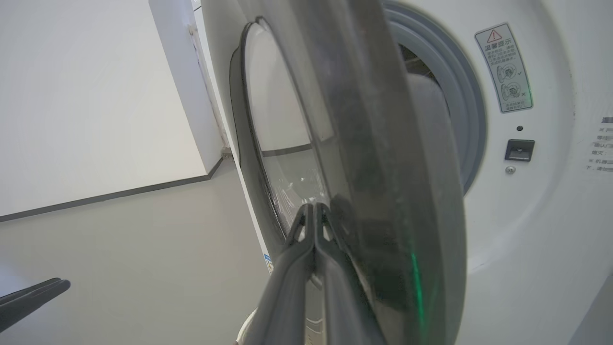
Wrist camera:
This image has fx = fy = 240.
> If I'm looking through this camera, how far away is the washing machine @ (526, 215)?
The washing machine @ (526, 215) sits about 230 mm away.
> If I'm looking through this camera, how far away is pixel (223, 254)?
Pixel (223, 254) sits about 847 mm away.
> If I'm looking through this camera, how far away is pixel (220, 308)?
Pixel (220, 308) sits about 627 mm away.
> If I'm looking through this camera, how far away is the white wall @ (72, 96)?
The white wall @ (72, 96) sits about 1365 mm away.
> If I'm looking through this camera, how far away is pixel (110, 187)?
Pixel (110, 187) sits about 1607 mm away.
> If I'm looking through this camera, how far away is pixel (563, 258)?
Pixel (563, 258) sits about 214 mm away.
